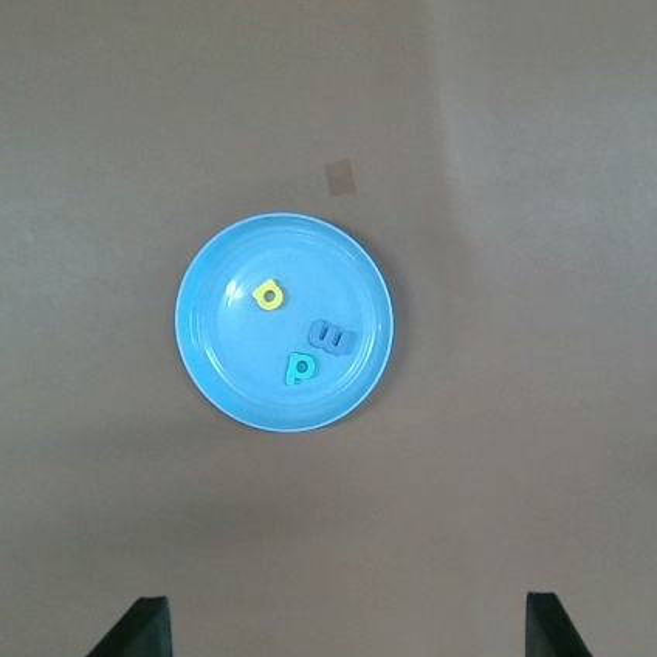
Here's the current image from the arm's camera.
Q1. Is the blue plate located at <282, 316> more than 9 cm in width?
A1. yes

